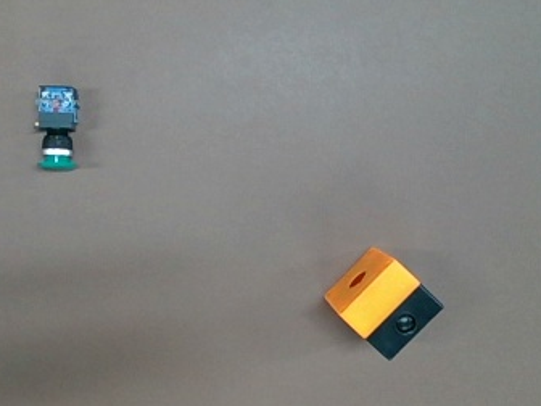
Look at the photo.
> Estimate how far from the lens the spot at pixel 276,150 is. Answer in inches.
The camera is separated from the spot at pixel 276,150 by 24.7 in.
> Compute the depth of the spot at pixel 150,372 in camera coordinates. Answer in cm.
The spot at pixel 150,372 lies at roughly 63.4 cm from the camera.
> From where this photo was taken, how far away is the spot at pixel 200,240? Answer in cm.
From the viewpoint of this photo, the spot at pixel 200,240 is 62.7 cm away.
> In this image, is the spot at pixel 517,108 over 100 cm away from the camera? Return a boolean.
False
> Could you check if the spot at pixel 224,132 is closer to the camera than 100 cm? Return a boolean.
True
